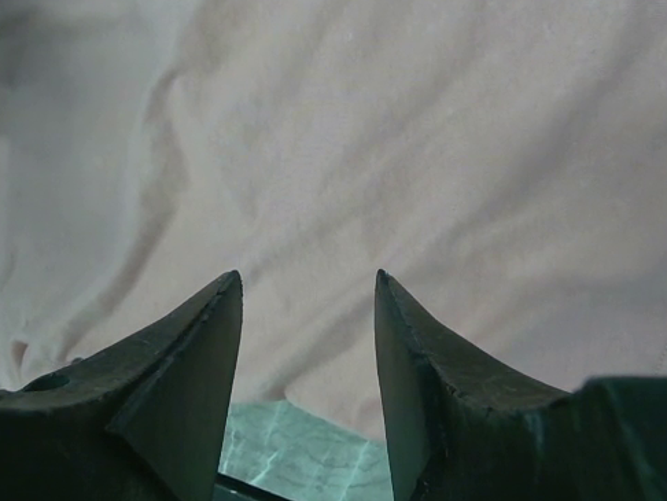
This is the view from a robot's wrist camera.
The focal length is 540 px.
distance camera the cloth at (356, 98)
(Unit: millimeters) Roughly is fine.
238 mm
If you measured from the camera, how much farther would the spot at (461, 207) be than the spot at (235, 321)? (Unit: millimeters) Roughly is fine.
85 mm
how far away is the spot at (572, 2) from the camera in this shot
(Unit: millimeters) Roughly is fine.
190 mm
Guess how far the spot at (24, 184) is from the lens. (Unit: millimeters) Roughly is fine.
368 mm
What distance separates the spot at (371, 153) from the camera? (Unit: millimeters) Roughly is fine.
240 mm
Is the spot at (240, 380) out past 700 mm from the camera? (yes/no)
no
